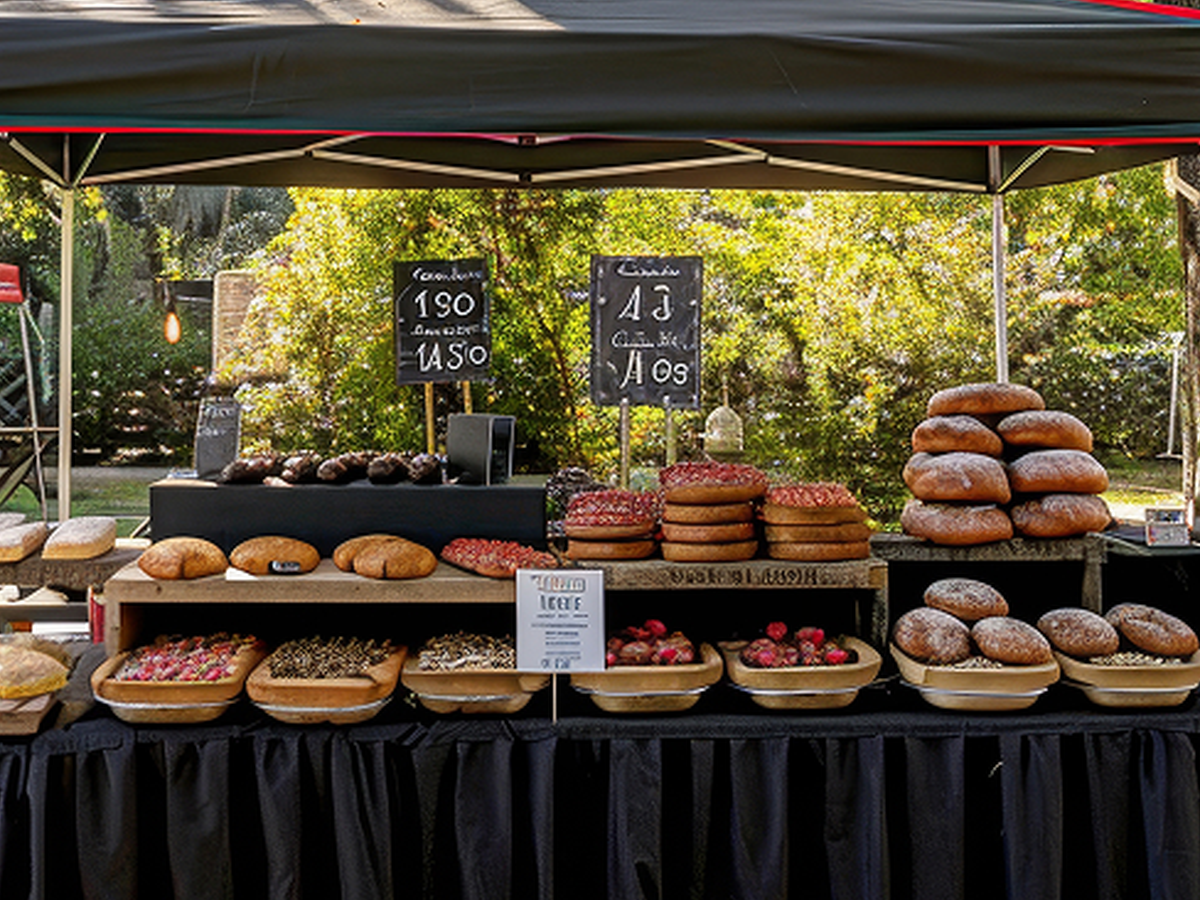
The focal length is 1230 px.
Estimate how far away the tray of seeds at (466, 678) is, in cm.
270.9
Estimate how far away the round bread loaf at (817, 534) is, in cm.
300.0
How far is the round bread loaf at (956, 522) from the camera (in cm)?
307.2
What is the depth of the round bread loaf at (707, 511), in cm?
299.6
